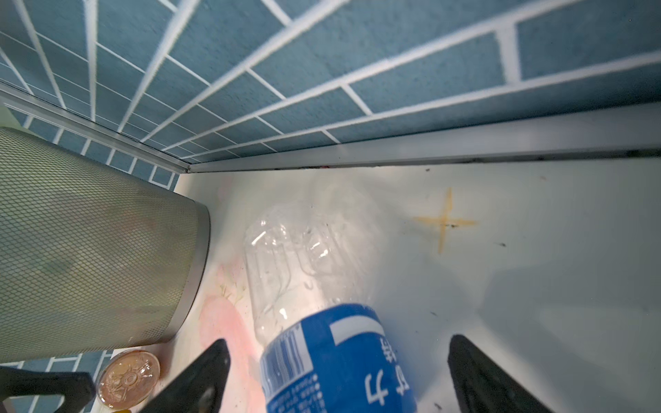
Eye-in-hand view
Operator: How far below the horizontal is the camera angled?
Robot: Approx. 43°
